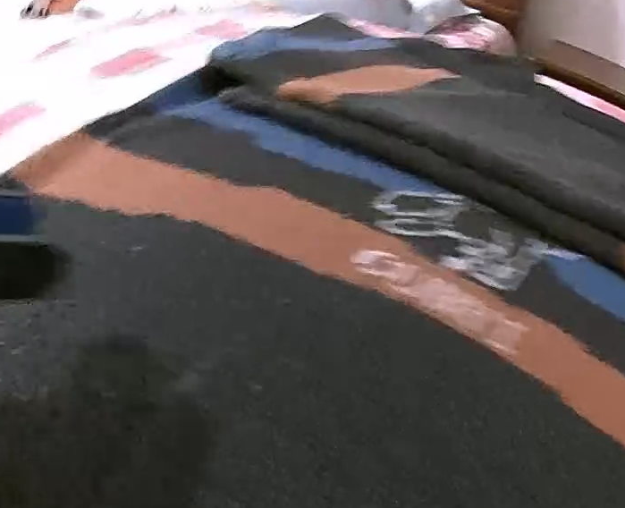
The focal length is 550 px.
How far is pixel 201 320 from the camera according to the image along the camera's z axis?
0.562ft

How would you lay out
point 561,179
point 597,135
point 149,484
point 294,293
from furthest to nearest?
point 597,135 > point 561,179 > point 294,293 > point 149,484

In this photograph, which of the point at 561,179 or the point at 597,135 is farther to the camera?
the point at 597,135

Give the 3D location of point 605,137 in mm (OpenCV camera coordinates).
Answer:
(172, -81, 293)

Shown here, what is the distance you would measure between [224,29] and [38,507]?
43.4 cm

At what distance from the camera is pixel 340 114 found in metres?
0.269

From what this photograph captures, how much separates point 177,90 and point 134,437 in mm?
232

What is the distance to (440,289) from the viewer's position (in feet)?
0.615

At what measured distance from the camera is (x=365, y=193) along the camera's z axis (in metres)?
0.233

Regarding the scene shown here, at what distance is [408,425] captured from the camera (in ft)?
0.468

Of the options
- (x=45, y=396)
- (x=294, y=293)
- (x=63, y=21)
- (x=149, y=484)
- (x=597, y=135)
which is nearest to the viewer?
(x=149, y=484)

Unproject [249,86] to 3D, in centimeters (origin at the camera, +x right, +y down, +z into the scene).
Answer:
(-3.4, -9.6, 29.8)

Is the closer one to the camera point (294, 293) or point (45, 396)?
point (45, 396)

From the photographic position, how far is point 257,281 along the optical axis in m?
0.186

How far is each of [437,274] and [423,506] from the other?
0.298 ft

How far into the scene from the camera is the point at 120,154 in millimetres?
260

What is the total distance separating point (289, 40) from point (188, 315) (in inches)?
8.93

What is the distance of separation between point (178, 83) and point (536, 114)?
20.7 cm

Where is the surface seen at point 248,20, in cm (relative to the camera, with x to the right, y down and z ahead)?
(-5.8, -22.6, 48.6)

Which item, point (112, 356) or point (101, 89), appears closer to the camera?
point (112, 356)

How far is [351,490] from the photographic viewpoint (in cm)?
12.6

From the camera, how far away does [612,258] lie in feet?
0.674

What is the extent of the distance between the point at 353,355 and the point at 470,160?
0.394 ft
